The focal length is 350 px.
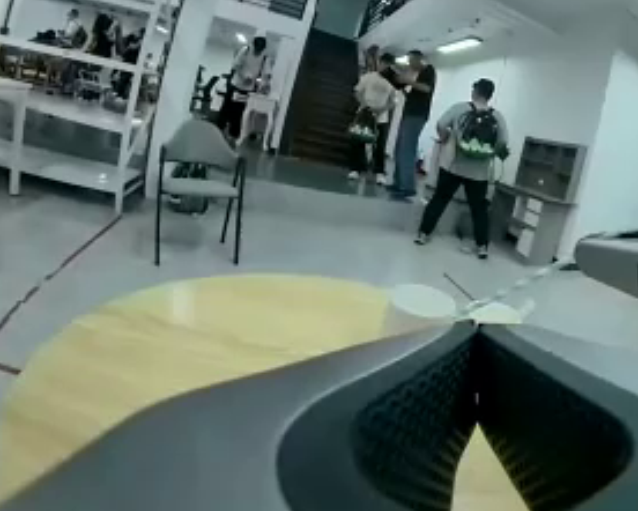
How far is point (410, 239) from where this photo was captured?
352.0 centimetres

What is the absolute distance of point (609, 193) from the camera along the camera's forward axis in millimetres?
2844

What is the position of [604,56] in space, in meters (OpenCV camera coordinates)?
(2.815, -2.003, 2.343)

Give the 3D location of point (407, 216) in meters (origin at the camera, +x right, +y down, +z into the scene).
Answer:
(0.951, -0.415, 3.794)

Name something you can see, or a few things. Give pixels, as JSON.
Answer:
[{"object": "straw", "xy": [472, 308]}]

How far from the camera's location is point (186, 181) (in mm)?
2385

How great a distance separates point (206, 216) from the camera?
313.5 centimetres

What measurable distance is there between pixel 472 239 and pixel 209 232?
2672mm

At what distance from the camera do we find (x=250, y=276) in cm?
66.4

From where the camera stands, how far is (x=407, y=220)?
3.809 metres

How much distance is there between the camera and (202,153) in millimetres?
2337

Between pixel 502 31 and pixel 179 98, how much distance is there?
428.0cm

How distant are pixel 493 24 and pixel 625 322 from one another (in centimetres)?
434.2

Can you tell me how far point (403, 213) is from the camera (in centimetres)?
378.8

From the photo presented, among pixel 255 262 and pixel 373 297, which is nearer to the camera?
pixel 373 297

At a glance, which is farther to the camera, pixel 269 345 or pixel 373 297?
pixel 373 297

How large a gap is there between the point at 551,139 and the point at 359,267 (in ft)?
8.651

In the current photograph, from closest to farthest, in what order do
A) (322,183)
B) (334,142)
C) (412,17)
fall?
(322,183) → (412,17) → (334,142)
